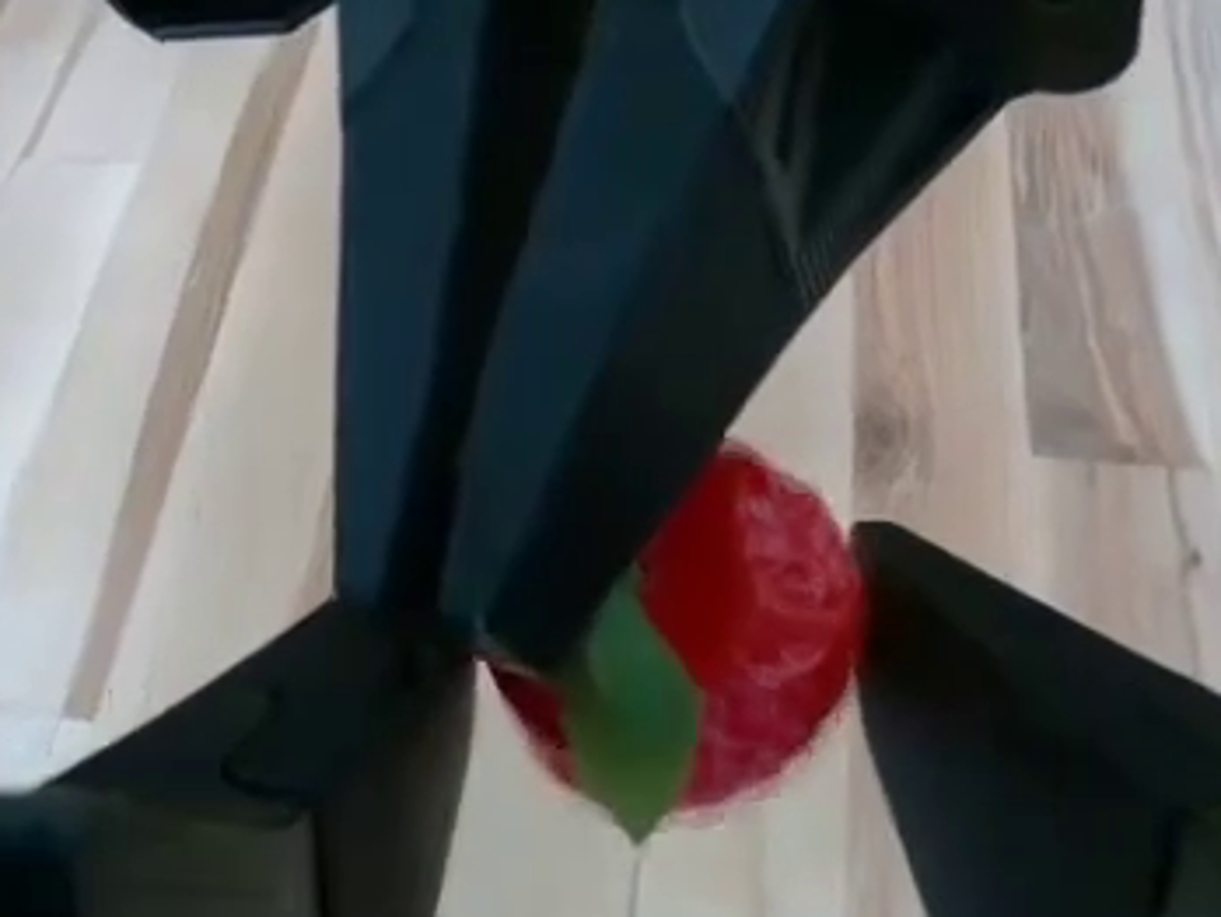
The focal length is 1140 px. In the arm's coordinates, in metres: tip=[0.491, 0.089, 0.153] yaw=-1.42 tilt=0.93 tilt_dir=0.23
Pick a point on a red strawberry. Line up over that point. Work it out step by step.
Red strawberry: pixel (753, 596)
Going straight down, the gripper lands at: (669, 567)
Offset right in the picture: about 0.007 m
Offset up in the picture: about -0.010 m
Picture right, in the arm's axes = (cos(yaw), sin(yaw)) = (cos(-1.42), sin(-1.42)) = (0.150, -0.989)
Picture up, in the arm's axes = (-sin(yaw), cos(yaw)) = (0.989, 0.150)
Move = offset right * picture right + offset up * picture up = 0.007 * (0.150, -0.989) + (-0.010) * (0.989, 0.150) = (-0.009, -0.008) m
Goal = tip + move = (0.491, 0.089) + (-0.009, -0.008) = (0.482, 0.081) m
Length of the move = sqrt((-0.009)^2 + (-0.008)^2) = 0.012 m
Lined up before the move (within 0.02 m)? 0.012 < 0.02, so yes
